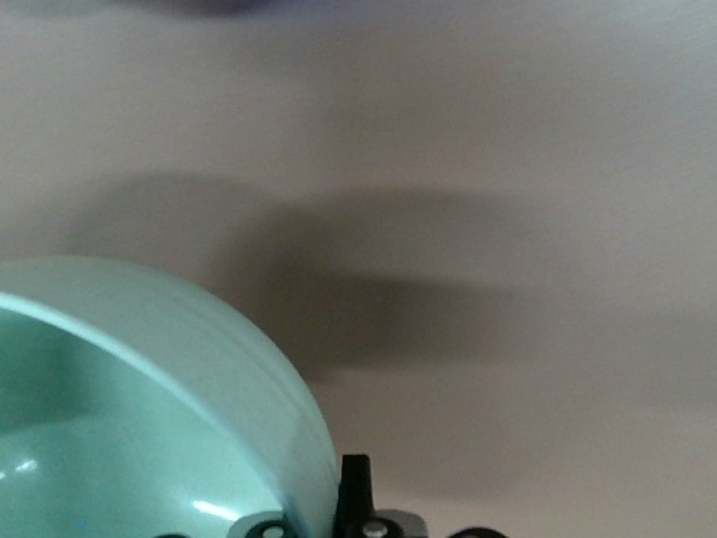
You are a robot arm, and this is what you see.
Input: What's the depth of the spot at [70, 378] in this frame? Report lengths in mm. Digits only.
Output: 173
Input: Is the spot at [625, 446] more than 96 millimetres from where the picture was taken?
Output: Yes
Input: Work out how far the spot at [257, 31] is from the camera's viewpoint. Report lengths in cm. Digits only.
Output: 17.4
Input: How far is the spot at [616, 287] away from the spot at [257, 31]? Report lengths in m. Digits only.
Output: 0.139
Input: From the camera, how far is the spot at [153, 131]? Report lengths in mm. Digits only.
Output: 197
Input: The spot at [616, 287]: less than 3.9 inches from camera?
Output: No
